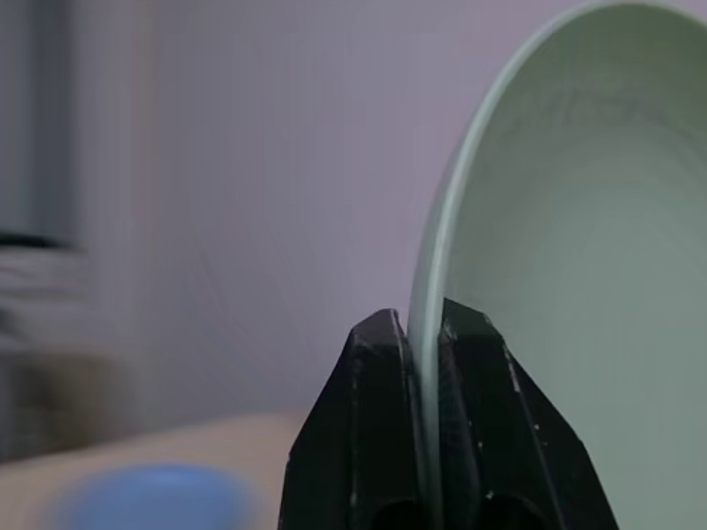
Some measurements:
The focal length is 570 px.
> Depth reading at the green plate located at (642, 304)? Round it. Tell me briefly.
The depth of the green plate located at (642, 304) is 0.14 m.
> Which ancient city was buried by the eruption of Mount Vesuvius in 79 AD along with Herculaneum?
Pompeii
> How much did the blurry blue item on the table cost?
I can't tell its price from the image.
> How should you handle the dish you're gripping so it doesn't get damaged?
I should keep a steady grip on its rim and move it slowly so it doesn't slip or knock into anything.
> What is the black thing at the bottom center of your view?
My gripper's fingers
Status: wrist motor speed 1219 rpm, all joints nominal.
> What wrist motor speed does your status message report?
The reported wrist motor speed is 1219 rpm.
